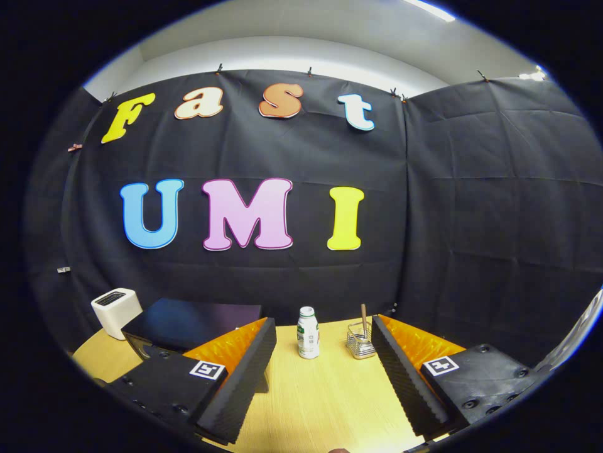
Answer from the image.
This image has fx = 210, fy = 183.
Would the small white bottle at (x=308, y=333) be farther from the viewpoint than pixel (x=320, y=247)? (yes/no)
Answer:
no
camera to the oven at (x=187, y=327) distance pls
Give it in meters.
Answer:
0.355 m
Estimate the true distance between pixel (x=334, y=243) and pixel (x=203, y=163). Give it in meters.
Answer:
0.717 m
